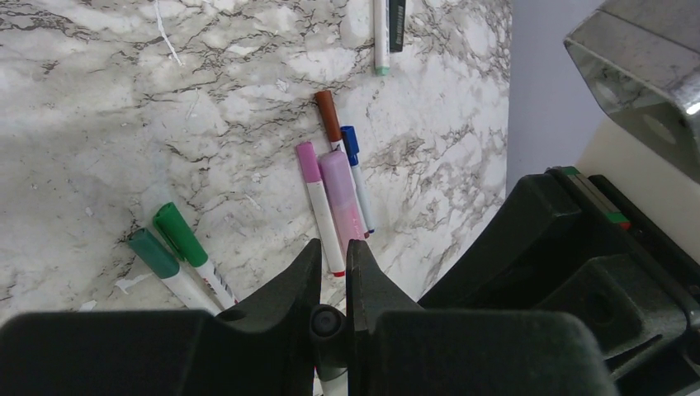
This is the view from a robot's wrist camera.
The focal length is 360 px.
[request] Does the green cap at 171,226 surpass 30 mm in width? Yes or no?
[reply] No.
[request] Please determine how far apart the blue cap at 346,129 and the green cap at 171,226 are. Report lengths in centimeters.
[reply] Somewhere around 15.5 cm.
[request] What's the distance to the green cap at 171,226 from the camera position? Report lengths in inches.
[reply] The camera is 7.8 in from the green cap at 171,226.
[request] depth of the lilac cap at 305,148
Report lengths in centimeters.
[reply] I'd estimate 26.9 cm.
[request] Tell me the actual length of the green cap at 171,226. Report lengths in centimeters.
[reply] It comes to about 4.1 cm.
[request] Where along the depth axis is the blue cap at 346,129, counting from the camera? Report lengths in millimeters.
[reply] 295 mm from the camera.
